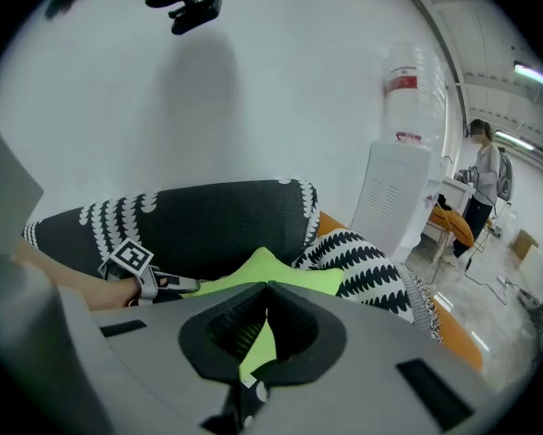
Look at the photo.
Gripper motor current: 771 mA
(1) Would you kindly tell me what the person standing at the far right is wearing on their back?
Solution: It is a backpack.
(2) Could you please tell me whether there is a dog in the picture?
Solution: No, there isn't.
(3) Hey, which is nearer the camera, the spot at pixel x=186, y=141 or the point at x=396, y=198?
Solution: The spot at pixel x=186, y=141 is the nearer one.
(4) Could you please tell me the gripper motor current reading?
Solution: The gripper motor current is 771 mA.
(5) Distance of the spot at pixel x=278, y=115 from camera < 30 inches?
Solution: Yes.
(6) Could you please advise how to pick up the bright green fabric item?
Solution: Grip the soft fabric gently.
